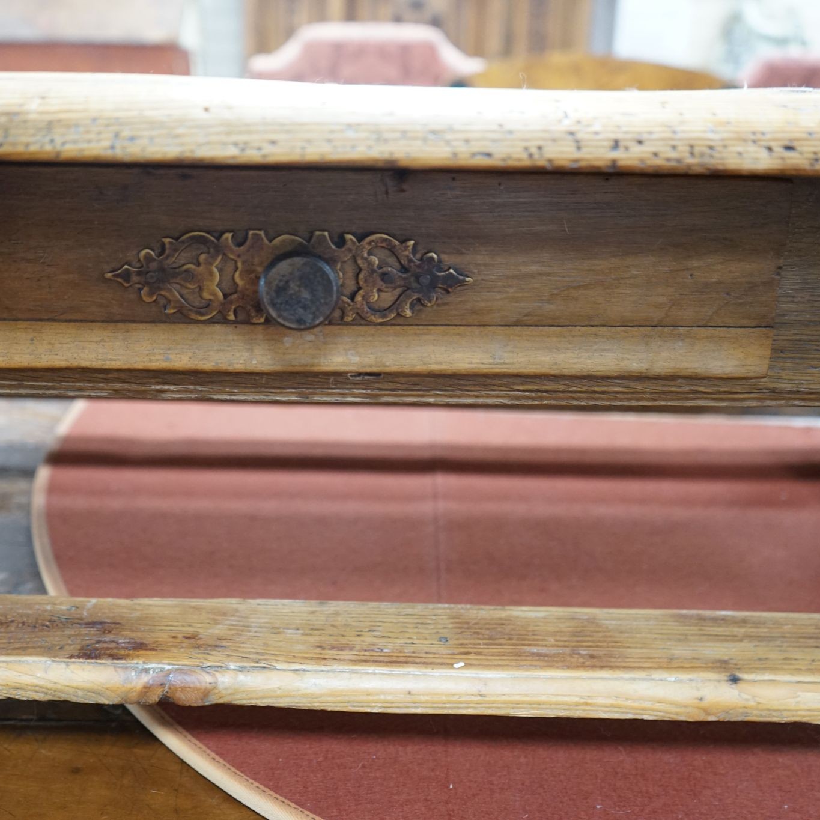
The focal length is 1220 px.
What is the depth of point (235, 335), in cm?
54.6
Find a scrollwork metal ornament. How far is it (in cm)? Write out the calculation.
Location: (243, 262)
Edge pixels: (106, 274), (470, 279)
Size in the image = sqrt((470 - 106)^2 + (279 - 274)^2) = 364 px
Real size: about 16.0 cm
Distance from the camera = focal length * real size / size in the image = 1220 * 16.0 / 364 = 53.6 cm
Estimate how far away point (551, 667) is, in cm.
58.8
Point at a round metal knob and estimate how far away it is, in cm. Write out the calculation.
Location: (300, 290)
Edge pixels: (261, 288), (339, 293)
Size in the image = sqrt((339 - 261)^2 + (293 - 288)^2) = 78 px
Real size: about 3.4 cm
Distance from the camera = focal length * real size / size in the image = 1220 * 3.4 / 78 = 53.2 cm
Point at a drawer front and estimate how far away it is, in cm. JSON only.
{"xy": [298, 270], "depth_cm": 52.1}
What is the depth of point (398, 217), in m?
0.53
